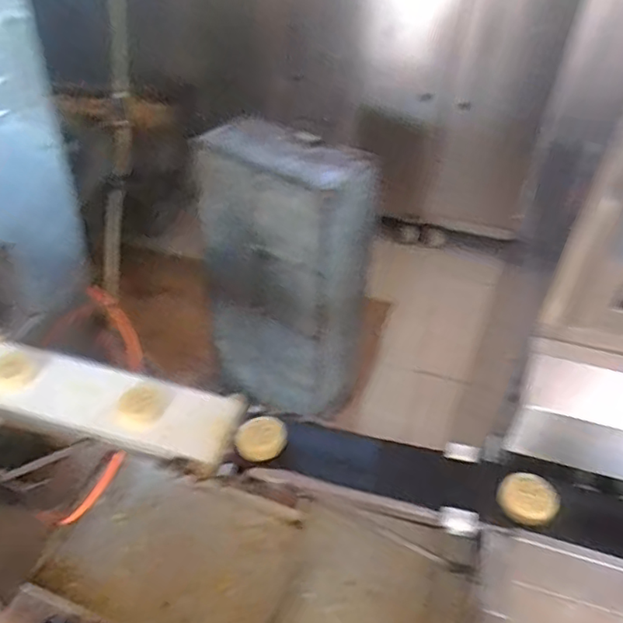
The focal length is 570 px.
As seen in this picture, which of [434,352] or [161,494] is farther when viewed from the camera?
[434,352]

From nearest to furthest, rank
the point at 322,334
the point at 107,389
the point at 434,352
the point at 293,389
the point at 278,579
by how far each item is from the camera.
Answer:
the point at 107,389, the point at 278,579, the point at 322,334, the point at 293,389, the point at 434,352

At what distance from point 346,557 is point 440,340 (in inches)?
42.61

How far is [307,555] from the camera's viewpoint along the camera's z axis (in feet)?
4.850

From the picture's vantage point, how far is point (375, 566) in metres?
1.466

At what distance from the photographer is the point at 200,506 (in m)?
1.532

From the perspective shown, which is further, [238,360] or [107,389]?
[238,360]

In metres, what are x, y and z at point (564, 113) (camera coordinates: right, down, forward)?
(0.587, -0.459, 1.318)

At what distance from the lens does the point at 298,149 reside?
1281mm

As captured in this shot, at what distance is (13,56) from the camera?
2.899ft

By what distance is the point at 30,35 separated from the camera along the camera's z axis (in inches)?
36.60

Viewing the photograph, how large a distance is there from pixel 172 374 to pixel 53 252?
1.031 meters

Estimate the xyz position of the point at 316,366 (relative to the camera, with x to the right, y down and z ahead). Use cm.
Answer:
(1.4, 15.1, 156.2)

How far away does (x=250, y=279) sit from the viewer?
5.079ft

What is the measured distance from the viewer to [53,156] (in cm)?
104.0

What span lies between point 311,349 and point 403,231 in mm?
1159

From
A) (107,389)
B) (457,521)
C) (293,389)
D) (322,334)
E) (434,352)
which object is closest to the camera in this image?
(457,521)

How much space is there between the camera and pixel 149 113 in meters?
1.827

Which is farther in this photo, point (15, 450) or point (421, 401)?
point (421, 401)

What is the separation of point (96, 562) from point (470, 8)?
206.8 cm

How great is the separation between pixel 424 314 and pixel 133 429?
156.9cm

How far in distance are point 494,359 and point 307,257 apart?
56.4 cm

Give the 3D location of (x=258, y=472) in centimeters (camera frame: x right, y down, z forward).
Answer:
(-8.3, 25.2, 89.0)
